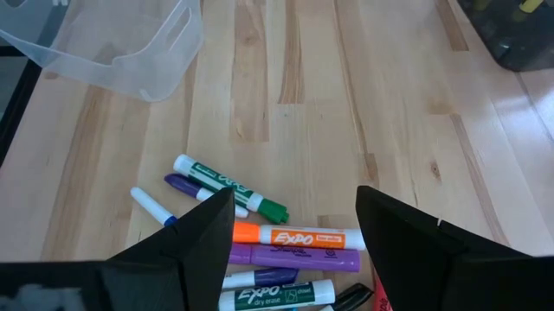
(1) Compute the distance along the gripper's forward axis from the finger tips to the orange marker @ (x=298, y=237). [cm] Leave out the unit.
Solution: 10.6
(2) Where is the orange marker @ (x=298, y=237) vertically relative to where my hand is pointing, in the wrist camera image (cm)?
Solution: 9.7 down
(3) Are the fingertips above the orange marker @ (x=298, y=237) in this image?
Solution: yes
